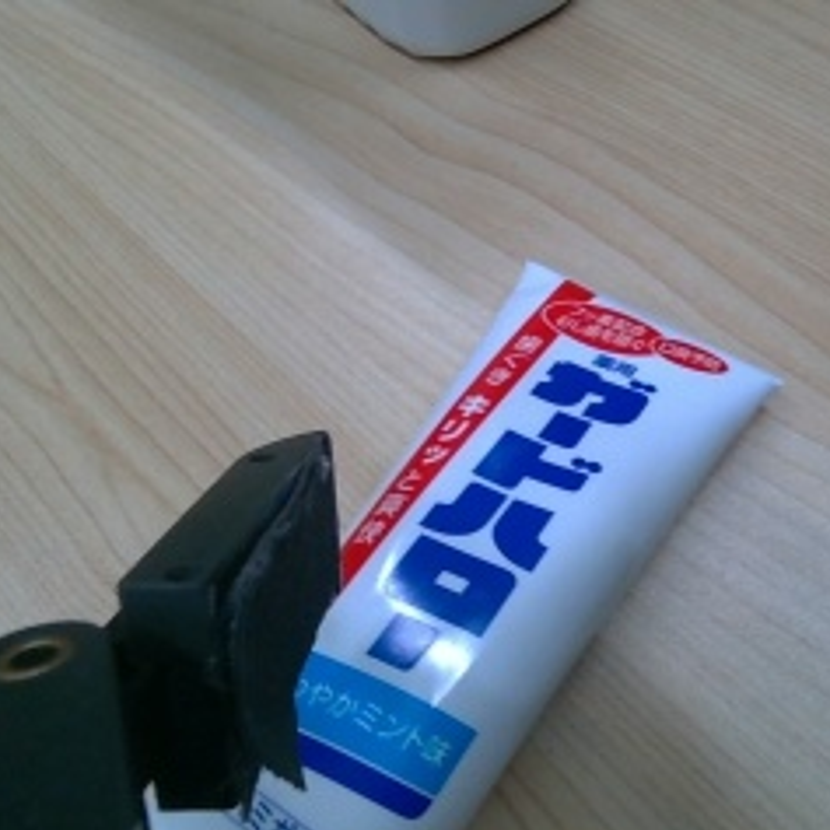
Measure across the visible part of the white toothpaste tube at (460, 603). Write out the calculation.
Real span ≈ 4.1 cm
Endpoints: (355, 532), (564, 674)
Span in pixels = √((564 − 355)² + (674 − 532)²) = 253 px
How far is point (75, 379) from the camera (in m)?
0.17
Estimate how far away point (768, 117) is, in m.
0.21
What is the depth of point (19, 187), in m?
0.20
